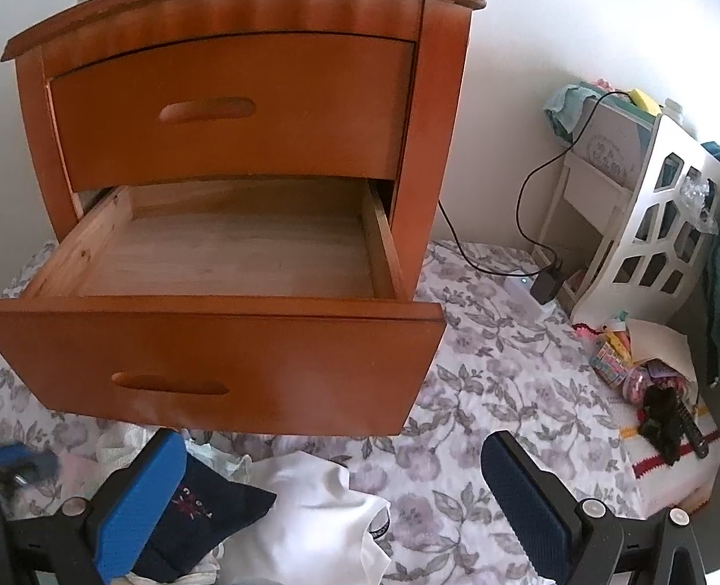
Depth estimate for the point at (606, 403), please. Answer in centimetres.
About 49.2 centimetres
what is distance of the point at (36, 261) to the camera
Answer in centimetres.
About 61.5 centimetres
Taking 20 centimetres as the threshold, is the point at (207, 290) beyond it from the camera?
Yes
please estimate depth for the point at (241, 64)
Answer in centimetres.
About 26.3 centimetres
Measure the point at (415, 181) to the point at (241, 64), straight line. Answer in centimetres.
About 20.6 centimetres
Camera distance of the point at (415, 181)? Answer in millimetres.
About 351 millimetres
